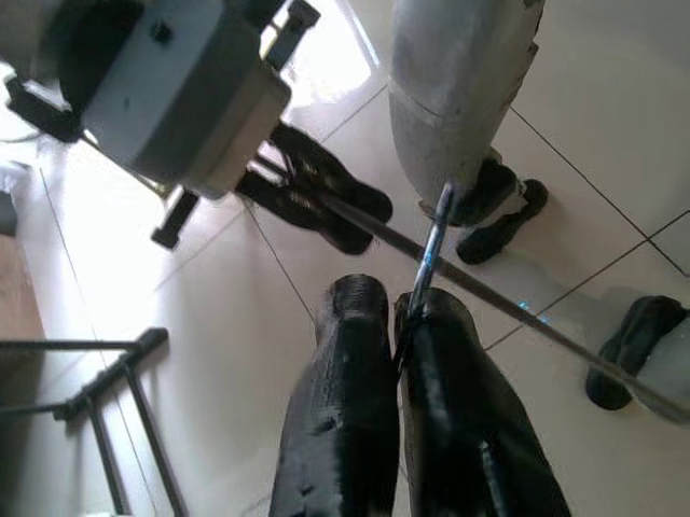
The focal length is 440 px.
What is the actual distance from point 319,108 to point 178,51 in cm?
92.3

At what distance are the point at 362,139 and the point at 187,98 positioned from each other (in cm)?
85.0

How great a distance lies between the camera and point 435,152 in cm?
35.7

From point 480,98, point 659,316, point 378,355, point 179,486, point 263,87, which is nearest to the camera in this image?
point 378,355

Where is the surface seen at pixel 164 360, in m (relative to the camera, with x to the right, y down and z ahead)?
(-0.422, 0.240, 1.029)

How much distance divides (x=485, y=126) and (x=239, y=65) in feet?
0.846

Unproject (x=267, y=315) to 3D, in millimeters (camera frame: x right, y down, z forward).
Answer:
(-164, 122, 931)

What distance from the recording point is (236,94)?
0.109 m

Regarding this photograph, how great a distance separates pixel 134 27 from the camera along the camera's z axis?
12.3 centimetres

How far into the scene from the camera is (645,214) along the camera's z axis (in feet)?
2.241

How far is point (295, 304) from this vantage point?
909 mm

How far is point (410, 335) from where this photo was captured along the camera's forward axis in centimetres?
7.9

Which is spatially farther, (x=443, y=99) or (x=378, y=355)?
(x=443, y=99)

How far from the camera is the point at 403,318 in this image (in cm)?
8.6

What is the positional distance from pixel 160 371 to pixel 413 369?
1.082 m

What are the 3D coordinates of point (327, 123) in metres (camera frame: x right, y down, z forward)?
(-0.041, -0.294, 0.970)

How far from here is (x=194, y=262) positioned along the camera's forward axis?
1038 millimetres

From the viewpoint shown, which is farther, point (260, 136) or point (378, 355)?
point (260, 136)

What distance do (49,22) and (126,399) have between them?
111.2cm

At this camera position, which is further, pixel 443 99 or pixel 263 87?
pixel 443 99

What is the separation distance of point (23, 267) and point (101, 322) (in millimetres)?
392

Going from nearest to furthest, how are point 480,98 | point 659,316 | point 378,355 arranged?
point 378,355, point 480,98, point 659,316

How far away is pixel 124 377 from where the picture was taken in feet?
3.462
